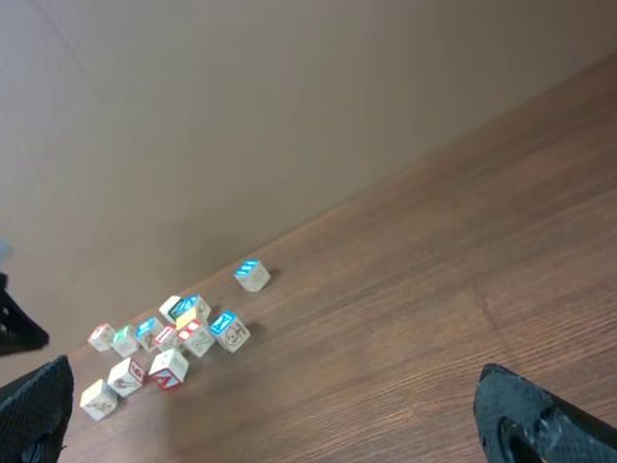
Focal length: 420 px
- The spot at (192, 337) is how far from the camera (inches)? Reply in plain English.
- It's roughly 18.8 in from the lens.
- The spot at (415, 31) is how far from the camera (inches)? Reply in plain English.
- It's roughly 21.1 in from the lens.
- The spot at (461, 200) is how far from the camera (inches)? Reply in plain English.
- It's roughly 18.5 in from the lens.
